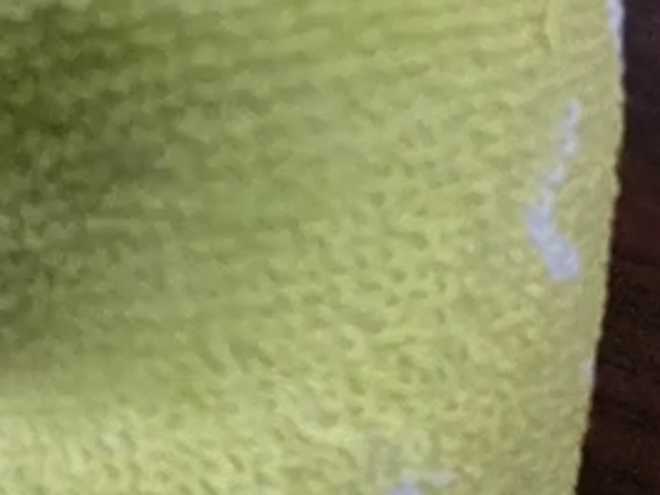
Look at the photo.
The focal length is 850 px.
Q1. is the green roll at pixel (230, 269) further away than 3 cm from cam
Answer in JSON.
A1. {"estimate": true}

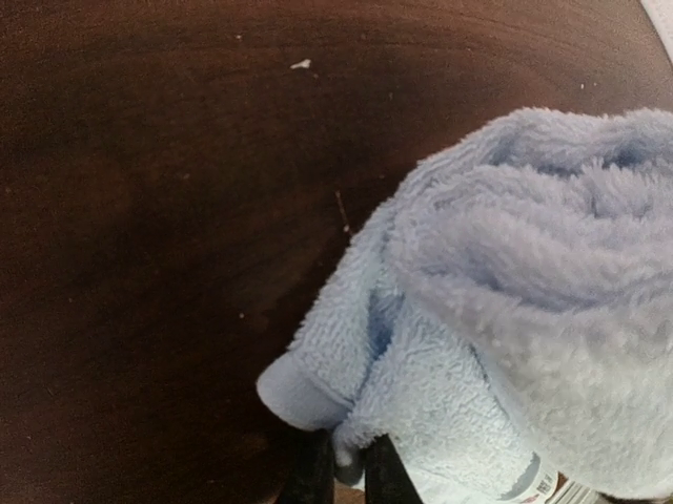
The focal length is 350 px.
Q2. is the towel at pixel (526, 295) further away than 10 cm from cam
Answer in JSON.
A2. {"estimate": false}

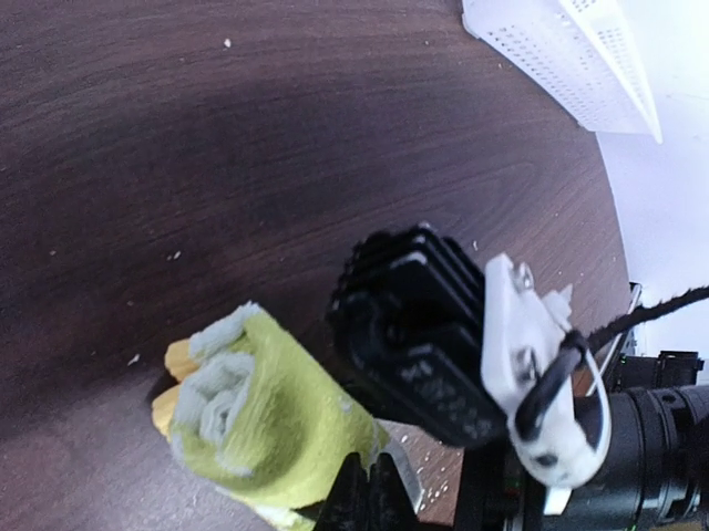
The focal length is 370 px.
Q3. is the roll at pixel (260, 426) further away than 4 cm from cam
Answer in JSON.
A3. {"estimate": true}

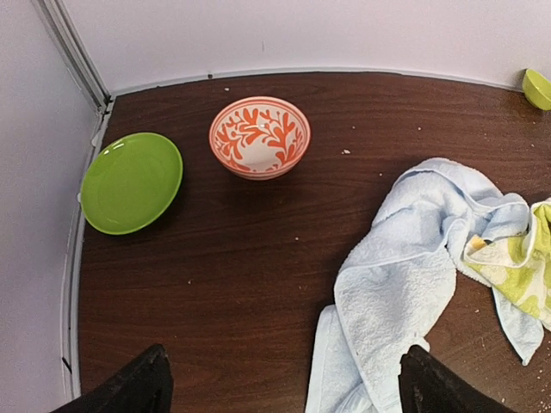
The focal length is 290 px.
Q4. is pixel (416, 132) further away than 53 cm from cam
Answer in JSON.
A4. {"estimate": false}

